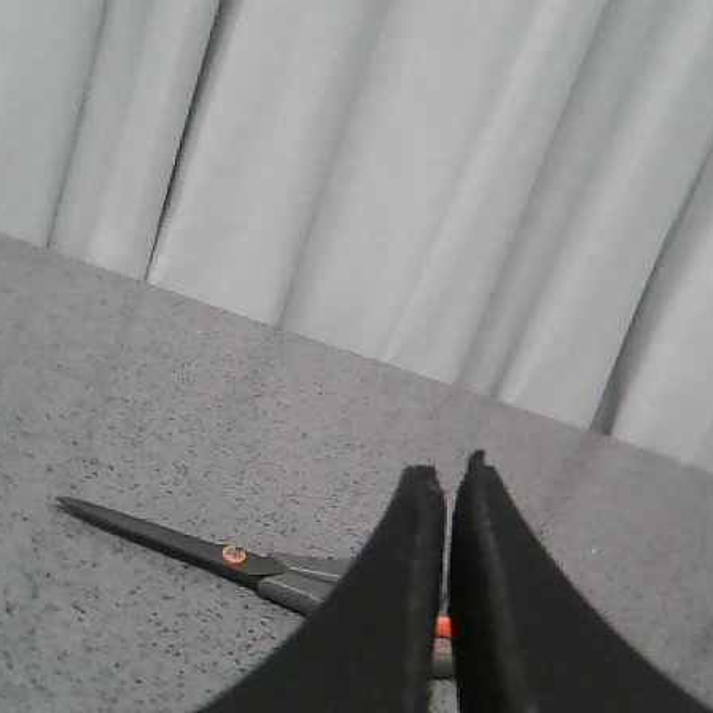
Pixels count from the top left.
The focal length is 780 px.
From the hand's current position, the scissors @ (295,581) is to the left.
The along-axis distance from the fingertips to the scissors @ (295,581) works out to one hundred ninety-two millimetres.
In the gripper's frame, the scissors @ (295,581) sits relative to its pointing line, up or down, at one hundred seventy-two millimetres down.
